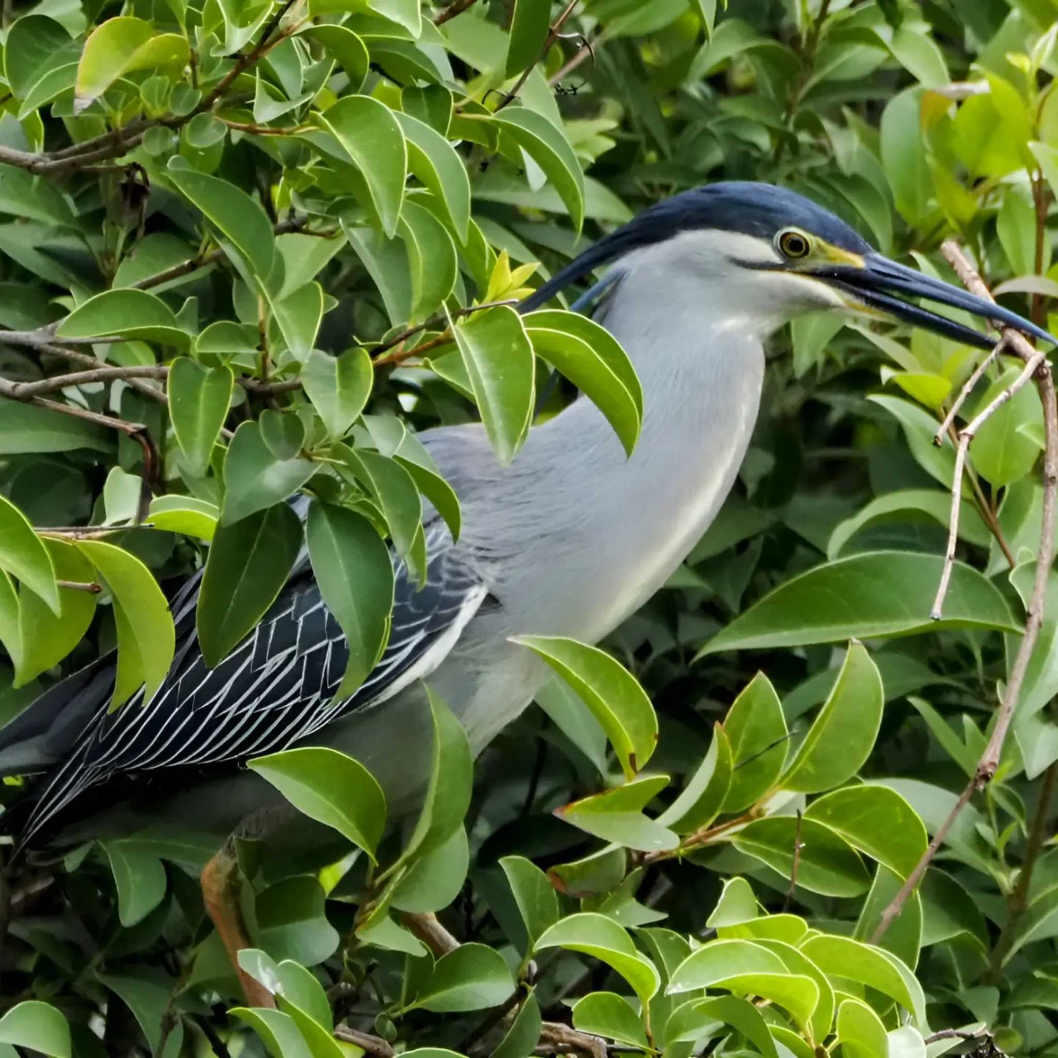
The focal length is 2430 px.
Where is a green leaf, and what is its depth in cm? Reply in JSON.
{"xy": [867, 602], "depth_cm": 76.2}
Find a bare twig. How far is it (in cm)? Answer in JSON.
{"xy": [962, 466], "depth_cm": 72.1}
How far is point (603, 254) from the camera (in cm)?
91.7
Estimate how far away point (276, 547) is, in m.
0.652
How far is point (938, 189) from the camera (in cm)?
90.9
